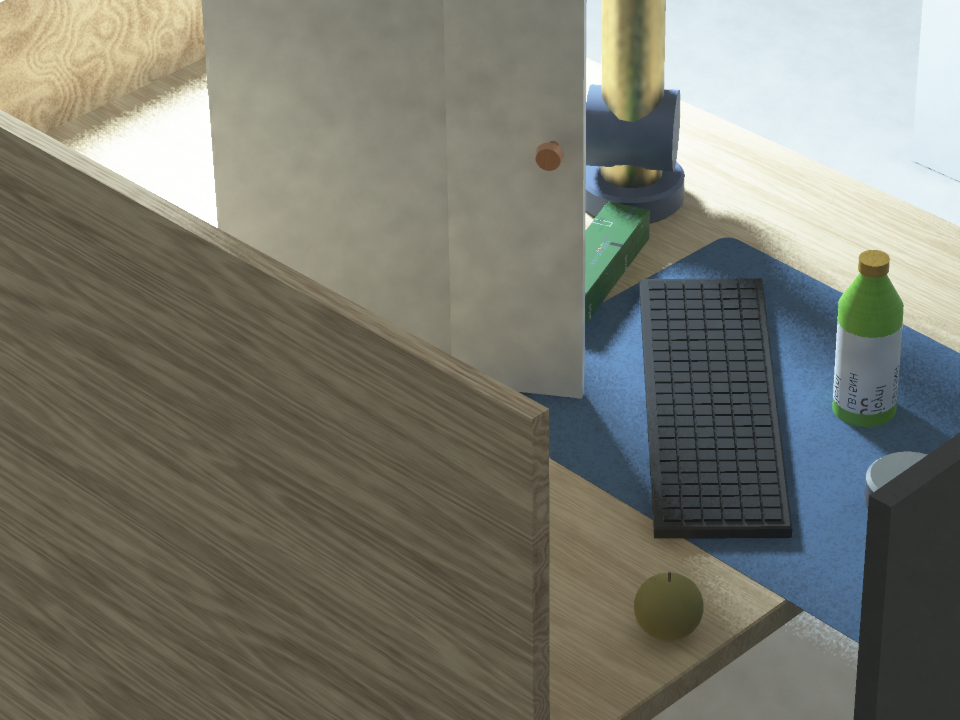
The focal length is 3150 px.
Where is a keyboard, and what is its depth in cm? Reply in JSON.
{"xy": [712, 410], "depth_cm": 312.5}
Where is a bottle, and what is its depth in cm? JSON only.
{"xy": [868, 345], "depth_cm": 306.8}
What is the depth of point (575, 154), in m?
3.006
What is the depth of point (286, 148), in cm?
304.2
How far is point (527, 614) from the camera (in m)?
2.588
